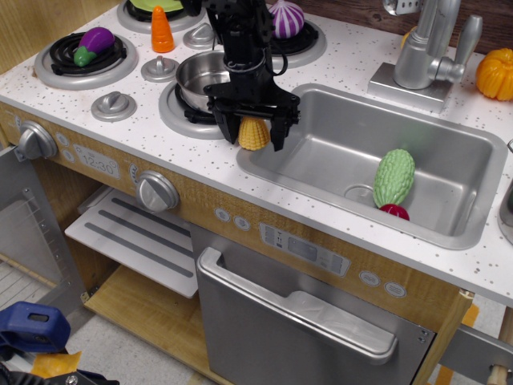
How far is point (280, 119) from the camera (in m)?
0.488
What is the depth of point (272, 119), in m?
0.492
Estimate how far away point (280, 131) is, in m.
0.500
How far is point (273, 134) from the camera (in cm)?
50.8
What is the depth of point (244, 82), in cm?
46.5
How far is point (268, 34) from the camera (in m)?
0.444
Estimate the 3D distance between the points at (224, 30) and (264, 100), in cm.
8.4
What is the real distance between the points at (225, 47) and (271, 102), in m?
0.073
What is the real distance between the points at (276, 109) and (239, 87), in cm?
5.0
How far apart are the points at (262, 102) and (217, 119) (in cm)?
6.0
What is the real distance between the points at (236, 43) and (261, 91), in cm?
6.3
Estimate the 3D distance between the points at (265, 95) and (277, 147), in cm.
6.2
